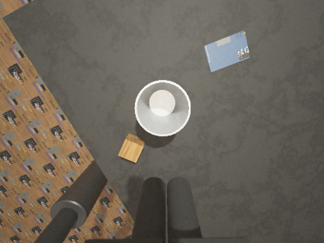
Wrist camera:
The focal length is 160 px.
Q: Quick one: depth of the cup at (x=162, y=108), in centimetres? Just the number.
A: 35.3
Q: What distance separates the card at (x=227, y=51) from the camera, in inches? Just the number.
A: 13.1
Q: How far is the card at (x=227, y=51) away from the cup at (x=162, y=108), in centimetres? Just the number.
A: 17.9
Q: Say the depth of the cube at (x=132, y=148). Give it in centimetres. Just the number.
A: 33.3
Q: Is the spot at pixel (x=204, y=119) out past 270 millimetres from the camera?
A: yes
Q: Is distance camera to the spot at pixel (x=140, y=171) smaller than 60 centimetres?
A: yes
